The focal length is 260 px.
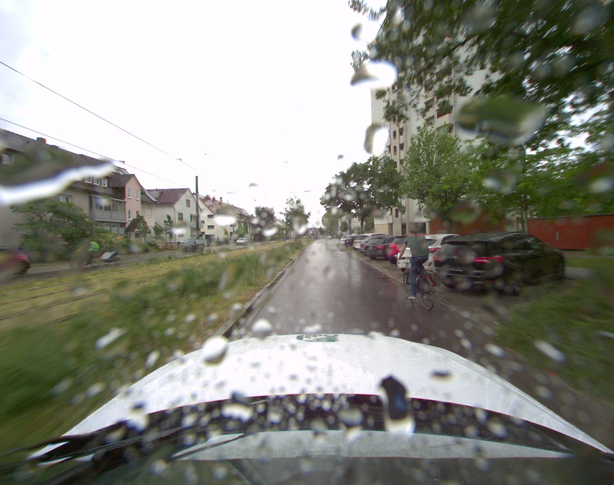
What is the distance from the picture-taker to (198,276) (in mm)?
6705

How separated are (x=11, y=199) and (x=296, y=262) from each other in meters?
24.3

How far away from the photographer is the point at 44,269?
620 inches

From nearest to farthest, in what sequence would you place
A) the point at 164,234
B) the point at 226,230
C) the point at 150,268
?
the point at 150,268 → the point at 164,234 → the point at 226,230

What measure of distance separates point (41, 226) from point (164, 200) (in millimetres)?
27524

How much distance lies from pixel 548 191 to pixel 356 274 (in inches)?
397

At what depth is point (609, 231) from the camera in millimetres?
15115

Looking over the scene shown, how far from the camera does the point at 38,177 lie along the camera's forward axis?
2328 cm

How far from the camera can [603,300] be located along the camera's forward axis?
358 cm

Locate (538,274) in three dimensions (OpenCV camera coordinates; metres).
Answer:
(6.10, 0.82, 6.69)

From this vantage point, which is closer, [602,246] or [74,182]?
[602,246]

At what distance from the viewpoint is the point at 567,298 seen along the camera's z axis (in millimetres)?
3970

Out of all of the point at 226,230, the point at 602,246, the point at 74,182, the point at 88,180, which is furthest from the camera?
the point at 226,230

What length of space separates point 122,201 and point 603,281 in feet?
129

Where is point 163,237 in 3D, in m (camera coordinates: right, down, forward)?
(-21.06, -0.67, 38.75)

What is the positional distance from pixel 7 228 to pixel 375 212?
32.1m

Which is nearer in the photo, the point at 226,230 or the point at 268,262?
the point at 268,262

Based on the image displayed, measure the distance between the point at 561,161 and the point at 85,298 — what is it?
714 inches

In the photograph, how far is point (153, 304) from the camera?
5.07 metres

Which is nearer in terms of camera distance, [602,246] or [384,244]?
[384,244]

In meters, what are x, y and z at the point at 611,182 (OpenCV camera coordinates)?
(10.80, -2.10, 8.83)

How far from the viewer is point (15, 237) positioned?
2159 centimetres

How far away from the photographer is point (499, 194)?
12.9 metres
